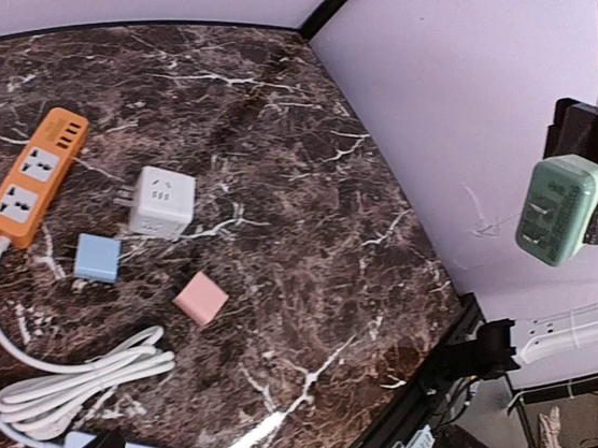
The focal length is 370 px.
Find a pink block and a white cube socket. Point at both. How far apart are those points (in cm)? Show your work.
Pink block: at (201, 300), depth ≈ 37.4 cm
White cube socket: at (165, 192), depth ≈ 35.6 cm
Gap in the image plane ≈ 11.5 cm
Depth gap = 37.4 - 35.6 = 1.8 cm
Straight-line distance = sqrt(gap in the image plane^2 + depth gap^2) = sqrt(11.5^2 + 1.8^2) = 11.6 cm
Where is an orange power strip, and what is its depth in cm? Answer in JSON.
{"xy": [14, 214], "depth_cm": 28.7}
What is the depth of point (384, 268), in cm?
59.6
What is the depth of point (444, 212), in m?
0.732
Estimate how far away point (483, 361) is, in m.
0.502
